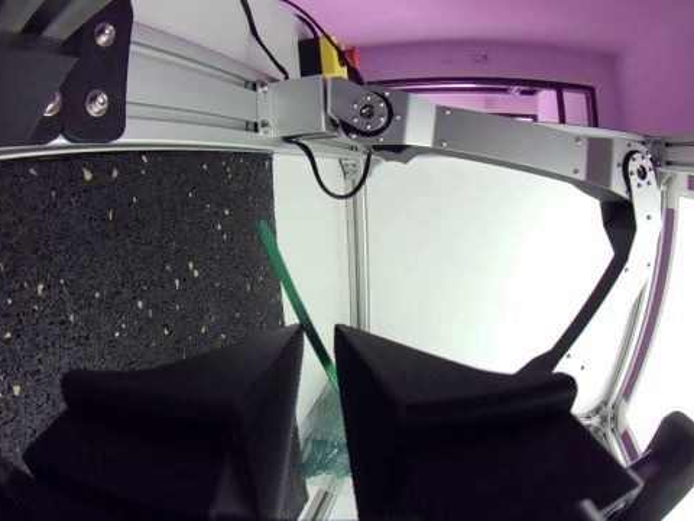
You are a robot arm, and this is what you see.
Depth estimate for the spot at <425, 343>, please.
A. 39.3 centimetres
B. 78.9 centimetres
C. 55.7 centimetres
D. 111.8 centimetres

B.

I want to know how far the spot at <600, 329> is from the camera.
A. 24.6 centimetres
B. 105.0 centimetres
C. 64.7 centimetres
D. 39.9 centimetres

C.

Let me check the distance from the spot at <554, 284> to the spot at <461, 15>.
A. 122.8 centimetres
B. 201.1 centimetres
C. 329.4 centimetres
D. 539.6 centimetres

B.

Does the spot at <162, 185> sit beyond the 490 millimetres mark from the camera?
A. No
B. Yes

A.

